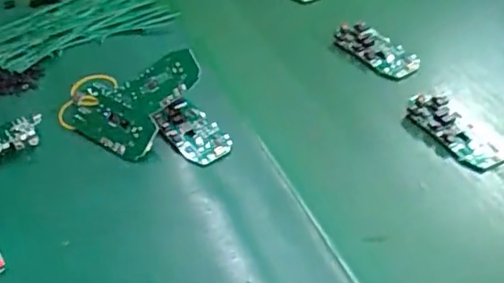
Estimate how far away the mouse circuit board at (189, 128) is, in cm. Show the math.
Opposite edges: (165, 108), (220, 160)
Actual span ≈ 6.8 cm
Span in pixels = √((220 - 165)² + (160 - 108)²) = 76 px
Focal length ≈ 550 px
Distance from the camera = focal length · actual span / span in pixels = 550 · 6.8 / 76 = 49.2 cm
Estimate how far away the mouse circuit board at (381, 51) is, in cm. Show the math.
Opposite edges: (338, 27), (412, 74)
Actual span ≈ 9.1 cm
Span in pixels = √((412 - 338)² + (74 - 27)²) = 88 px
Distance from the camera = focal length · actual span / span in pixels = 550 · 9.1 / 88 = 56.9 cm
